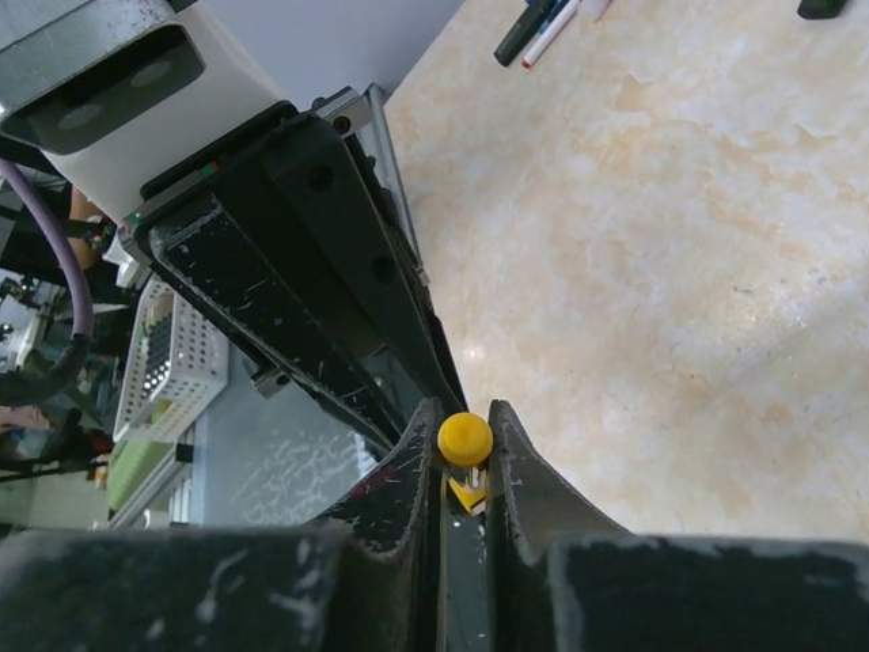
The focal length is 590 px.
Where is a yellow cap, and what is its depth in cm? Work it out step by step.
Position in the image: (465, 431)
Edge pixels: (439, 440), (492, 440)
Span in the image = 492 − 439 = 53 px
Real span ≈ 1.0 cm
Distance = focal length × real span / span in the image = 590 × 1.0 / 53 = 11.1 cm
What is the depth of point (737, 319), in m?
0.328
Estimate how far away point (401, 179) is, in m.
0.655
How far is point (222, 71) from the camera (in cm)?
14.6
